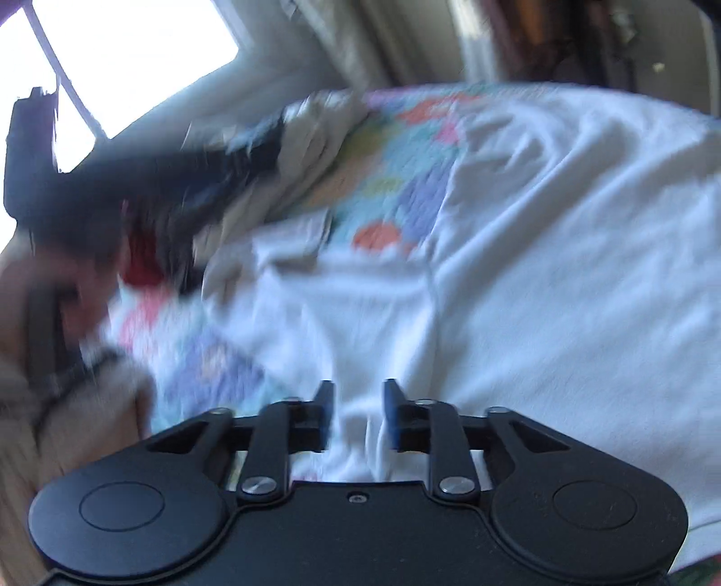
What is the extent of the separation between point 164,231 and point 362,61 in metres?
1.059

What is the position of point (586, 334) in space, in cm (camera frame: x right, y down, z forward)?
(15.0, 1.4, 18.1)

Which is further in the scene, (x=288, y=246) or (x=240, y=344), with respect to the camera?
(x=288, y=246)

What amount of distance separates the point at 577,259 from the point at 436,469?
0.232 m

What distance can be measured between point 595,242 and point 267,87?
139.3 centimetres

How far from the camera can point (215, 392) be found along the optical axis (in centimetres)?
29.6

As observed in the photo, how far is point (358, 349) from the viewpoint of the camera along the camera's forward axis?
24.8 cm

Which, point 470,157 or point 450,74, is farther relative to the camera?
point 450,74

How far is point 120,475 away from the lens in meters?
0.050

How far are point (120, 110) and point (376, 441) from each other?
1.382 meters

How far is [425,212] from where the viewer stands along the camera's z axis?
0.335m

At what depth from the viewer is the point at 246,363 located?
11.79 inches

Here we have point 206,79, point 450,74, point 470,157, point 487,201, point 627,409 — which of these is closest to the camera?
point 627,409

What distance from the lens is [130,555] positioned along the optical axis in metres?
0.032

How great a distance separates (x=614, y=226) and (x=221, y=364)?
15.45 inches

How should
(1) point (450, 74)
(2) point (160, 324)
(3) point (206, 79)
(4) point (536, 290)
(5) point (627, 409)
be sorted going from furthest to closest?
(1) point (450, 74)
(3) point (206, 79)
(2) point (160, 324)
(4) point (536, 290)
(5) point (627, 409)

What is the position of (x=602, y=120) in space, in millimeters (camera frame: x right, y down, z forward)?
(343, -268, 314)

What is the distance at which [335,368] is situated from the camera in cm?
24.5

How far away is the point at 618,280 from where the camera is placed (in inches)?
7.51

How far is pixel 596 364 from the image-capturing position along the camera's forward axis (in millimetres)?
166

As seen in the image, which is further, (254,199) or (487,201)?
(254,199)

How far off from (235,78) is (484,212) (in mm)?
1287

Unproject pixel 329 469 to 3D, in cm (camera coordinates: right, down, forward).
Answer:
(-1.7, 9.7, 19.3)
